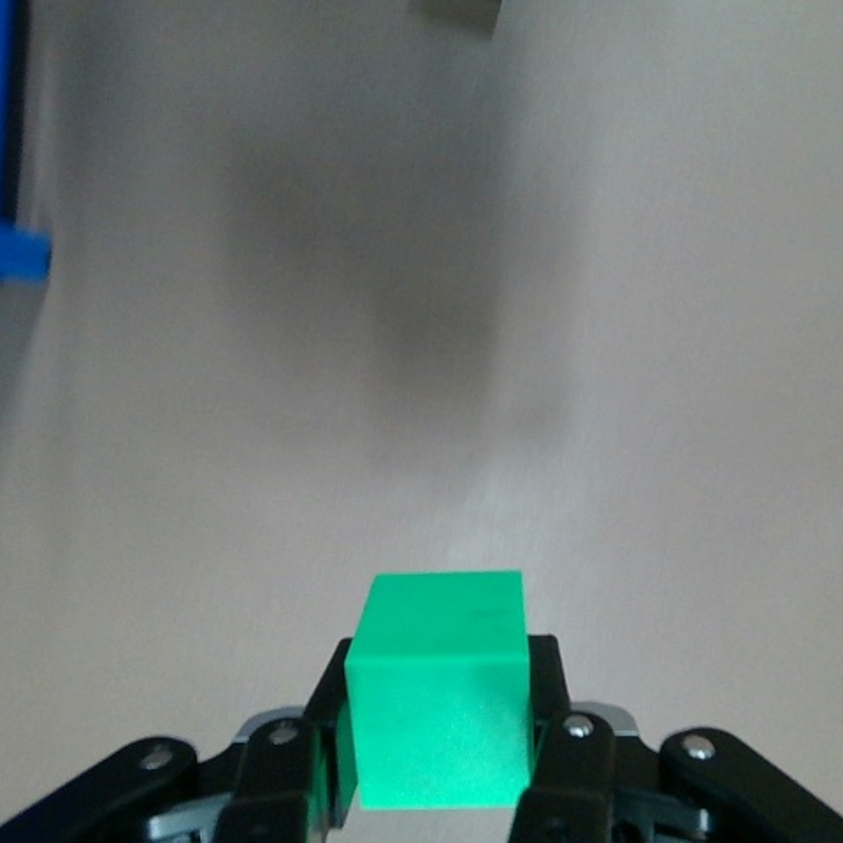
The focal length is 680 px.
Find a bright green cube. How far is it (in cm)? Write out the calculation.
Location: (439, 657)
Opposite edges: (434, 574), (443, 806)
Span in pixels = √((443 − 434)² + (806 − 574)²) = 232 px
Physical span ≈ 4.6 cm
Distance = focal length × physical span ÷ span in pixels = 680 × 4.6 ÷ 232 = 13.5 cm
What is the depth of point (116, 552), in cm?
28.4
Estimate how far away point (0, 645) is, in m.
0.29
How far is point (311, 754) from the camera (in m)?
0.11
